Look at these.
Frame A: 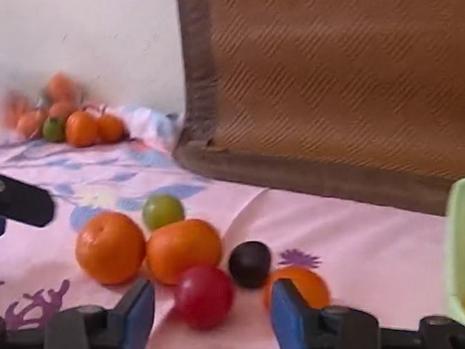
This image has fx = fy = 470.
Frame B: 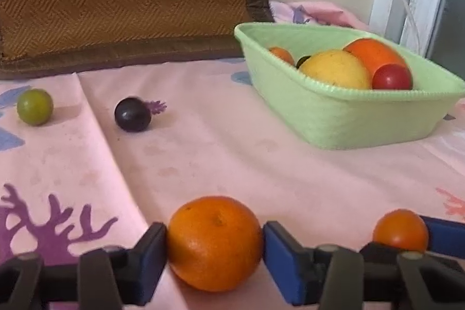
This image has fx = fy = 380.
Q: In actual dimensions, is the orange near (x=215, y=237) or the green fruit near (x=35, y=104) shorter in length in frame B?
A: The green fruit
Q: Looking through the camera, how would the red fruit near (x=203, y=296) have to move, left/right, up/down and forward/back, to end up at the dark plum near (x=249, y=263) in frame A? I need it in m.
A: Right 0.023 m, then up 0.010 m, then forward 0.032 m
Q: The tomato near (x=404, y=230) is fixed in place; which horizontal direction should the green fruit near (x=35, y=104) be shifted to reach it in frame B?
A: Right
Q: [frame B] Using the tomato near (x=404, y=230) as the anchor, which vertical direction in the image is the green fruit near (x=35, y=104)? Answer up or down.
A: Up
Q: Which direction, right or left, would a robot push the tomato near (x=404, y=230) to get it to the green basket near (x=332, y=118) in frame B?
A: Left
